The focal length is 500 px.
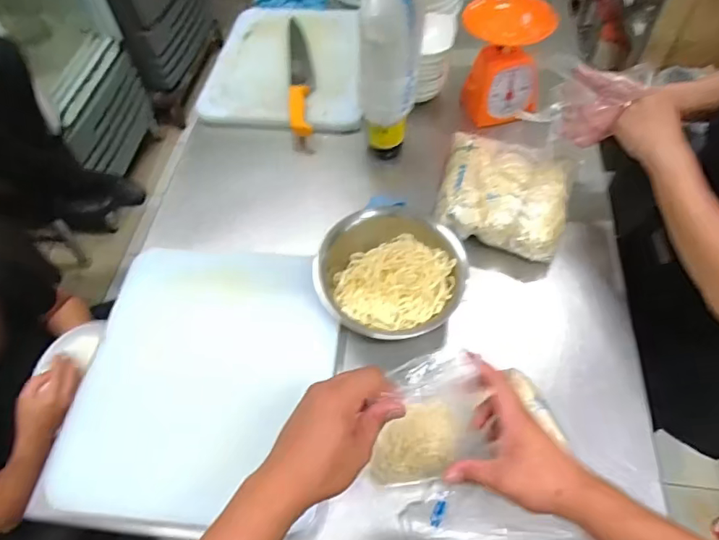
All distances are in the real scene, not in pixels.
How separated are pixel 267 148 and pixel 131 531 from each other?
26.13 inches

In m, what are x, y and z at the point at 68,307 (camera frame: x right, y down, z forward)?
(-0.686, 0.088, 1.178)

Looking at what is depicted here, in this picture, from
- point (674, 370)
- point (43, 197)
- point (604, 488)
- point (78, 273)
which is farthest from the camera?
point (78, 273)

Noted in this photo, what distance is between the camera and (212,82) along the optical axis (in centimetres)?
105.2

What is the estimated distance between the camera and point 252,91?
1.05 meters

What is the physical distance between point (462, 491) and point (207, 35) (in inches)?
87.68

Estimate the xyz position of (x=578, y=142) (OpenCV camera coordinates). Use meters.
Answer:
(0.347, -0.202, 0.797)

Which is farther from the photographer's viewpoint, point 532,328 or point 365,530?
point 532,328

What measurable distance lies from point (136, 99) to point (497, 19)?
62.35 inches

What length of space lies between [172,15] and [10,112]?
1054 mm

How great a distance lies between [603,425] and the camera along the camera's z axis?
2.226 ft

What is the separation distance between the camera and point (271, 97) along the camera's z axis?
3.490 ft

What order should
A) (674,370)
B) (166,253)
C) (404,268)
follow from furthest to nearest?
1. (674,370)
2. (166,253)
3. (404,268)

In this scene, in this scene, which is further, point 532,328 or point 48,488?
point 532,328

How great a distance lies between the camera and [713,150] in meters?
0.64

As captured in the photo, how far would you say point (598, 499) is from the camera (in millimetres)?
459

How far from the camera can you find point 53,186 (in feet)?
4.44

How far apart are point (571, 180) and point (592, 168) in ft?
0.33

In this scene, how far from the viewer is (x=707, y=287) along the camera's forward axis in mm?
600

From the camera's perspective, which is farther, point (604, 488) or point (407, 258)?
point (407, 258)

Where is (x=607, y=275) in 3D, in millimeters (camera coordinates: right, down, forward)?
(392, 9, 796)

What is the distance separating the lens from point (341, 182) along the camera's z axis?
93.5 cm

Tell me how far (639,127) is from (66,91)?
5.364 ft
